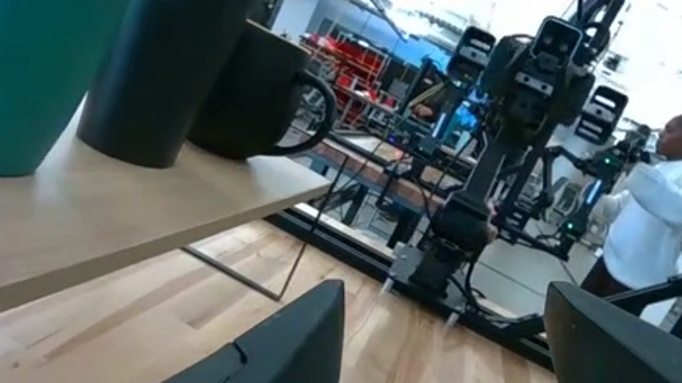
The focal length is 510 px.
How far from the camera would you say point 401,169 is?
1900 millimetres

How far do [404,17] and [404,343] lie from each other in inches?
185.82

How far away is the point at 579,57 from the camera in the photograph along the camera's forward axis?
0.52 meters

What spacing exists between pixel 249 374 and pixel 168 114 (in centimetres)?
29.8

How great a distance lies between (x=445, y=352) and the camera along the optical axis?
616mm

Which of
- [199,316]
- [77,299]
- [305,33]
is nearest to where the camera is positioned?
[77,299]

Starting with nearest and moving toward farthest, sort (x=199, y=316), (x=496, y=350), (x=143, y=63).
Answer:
(x=143, y=63) → (x=199, y=316) → (x=496, y=350)

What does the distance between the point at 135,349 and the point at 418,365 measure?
0.978 feet

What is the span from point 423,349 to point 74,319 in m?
0.37

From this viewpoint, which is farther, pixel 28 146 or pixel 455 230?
pixel 455 230

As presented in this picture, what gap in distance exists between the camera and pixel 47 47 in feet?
0.73

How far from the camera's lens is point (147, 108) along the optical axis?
32.8cm

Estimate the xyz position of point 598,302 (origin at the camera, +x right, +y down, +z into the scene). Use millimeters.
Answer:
(47, 20, 86)

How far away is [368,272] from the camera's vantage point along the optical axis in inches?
30.00

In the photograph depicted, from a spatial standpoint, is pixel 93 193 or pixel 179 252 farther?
pixel 179 252

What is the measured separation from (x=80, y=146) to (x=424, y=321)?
0.49m

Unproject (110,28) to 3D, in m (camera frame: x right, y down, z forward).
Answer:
(-0.102, -0.072, 0.245)

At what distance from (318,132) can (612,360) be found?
38.3 cm

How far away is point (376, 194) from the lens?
1814 millimetres

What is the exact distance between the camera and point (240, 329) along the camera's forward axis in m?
0.49

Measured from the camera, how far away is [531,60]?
1.705 feet

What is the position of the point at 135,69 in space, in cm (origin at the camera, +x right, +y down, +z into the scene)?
(-11.7, -7.0, 31.5)

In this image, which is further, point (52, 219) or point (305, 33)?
point (305, 33)
